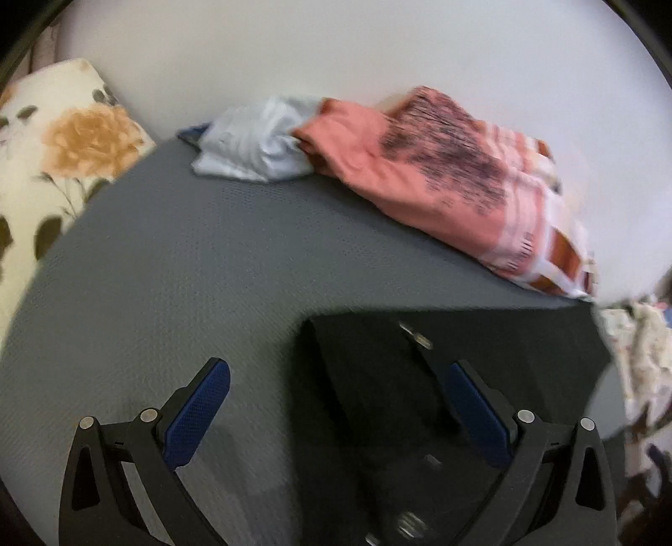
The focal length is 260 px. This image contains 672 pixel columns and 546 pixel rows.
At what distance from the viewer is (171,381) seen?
0.135 meters

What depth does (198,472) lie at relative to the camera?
0.108 m

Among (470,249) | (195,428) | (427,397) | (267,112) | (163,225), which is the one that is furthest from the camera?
(470,249)

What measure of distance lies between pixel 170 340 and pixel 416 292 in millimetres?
226

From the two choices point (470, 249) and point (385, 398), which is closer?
point (385, 398)

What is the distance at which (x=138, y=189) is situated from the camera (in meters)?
0.215

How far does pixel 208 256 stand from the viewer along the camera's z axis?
20.1 cm

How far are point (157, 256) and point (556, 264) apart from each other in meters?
0.497

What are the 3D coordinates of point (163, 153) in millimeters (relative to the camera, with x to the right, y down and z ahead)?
(-242, -180, 265)

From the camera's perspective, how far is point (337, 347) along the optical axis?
0.518ft

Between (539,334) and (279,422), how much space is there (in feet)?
1.115

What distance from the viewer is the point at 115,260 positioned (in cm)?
16.3

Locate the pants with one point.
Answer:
(441,378)

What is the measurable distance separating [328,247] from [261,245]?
0.065 m

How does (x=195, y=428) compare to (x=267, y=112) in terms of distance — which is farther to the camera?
(x=267, y=112)

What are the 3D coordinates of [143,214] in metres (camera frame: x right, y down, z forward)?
(-0.196, -0.070, 0.200)

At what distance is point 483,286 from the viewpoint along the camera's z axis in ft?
0.991

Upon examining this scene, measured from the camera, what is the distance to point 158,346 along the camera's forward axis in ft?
0.473
